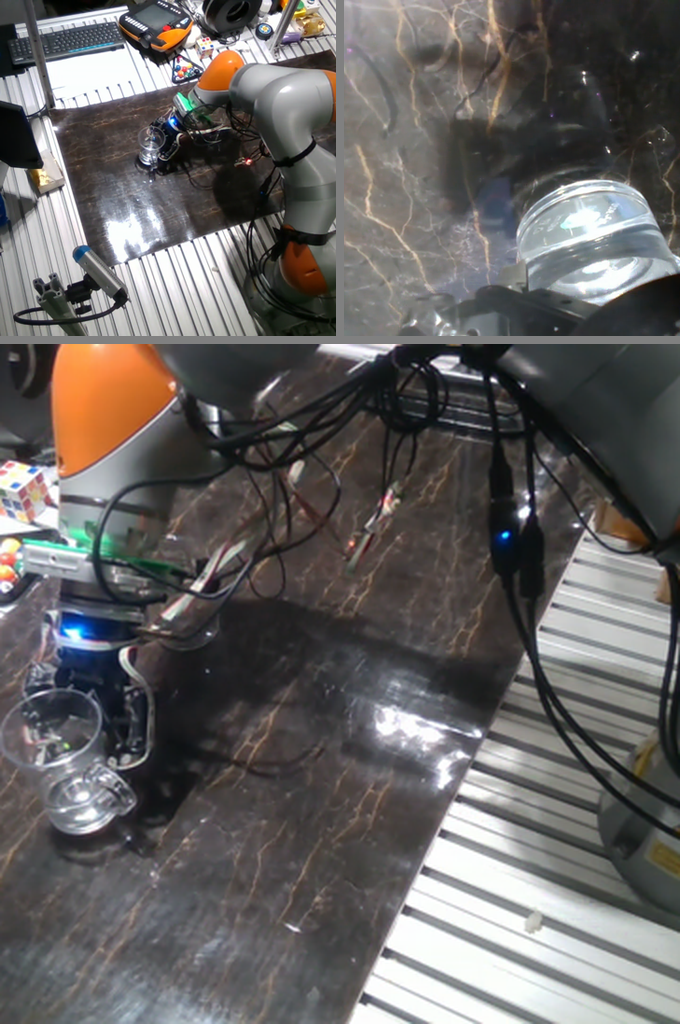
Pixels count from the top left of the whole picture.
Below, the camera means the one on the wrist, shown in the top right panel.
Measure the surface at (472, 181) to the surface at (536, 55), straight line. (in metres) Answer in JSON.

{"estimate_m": 0.069}

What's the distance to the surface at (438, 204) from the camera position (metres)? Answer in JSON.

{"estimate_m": 0.206}

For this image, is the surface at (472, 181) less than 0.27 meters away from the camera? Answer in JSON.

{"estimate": true}

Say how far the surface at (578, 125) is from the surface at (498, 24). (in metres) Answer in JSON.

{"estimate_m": 0.058}

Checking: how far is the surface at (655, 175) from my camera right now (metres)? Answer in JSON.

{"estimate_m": 0.213}

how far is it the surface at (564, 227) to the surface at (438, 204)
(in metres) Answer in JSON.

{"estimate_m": 0.062}

